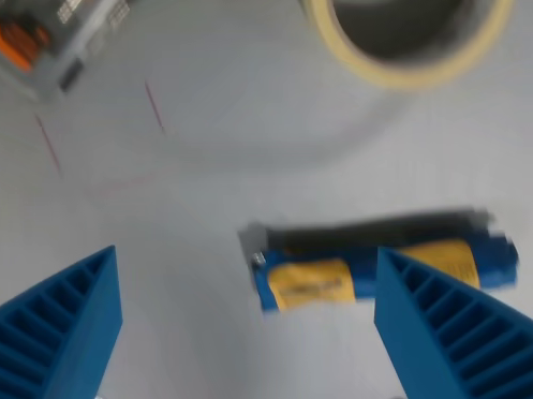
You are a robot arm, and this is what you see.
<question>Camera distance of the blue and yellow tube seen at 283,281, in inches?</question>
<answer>15.0</answer>
